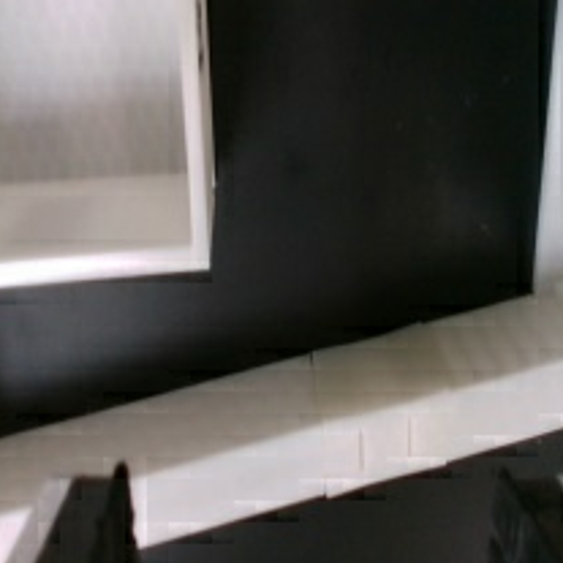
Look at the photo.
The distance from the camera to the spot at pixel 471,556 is 241 mm.
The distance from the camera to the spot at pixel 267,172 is 172 mm.
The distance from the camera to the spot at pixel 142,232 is 136 mm.
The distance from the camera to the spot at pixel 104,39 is 154 mm.
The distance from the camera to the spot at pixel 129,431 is 182 mm.
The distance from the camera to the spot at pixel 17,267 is 127 mm.
